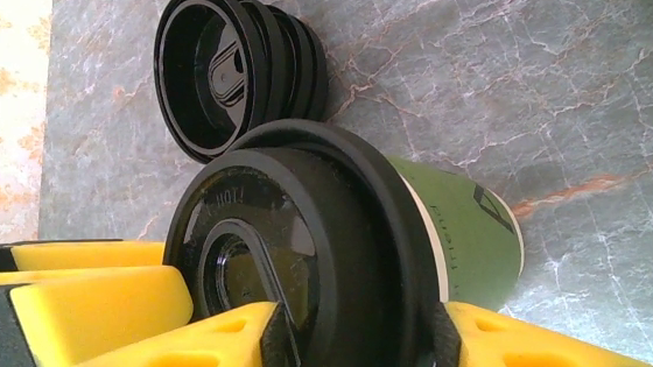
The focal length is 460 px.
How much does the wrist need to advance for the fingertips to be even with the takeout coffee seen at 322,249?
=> The takeout coffee seen at 322,249: 0.7 centimetres.
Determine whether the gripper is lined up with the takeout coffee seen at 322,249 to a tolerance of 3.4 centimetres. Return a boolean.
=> true
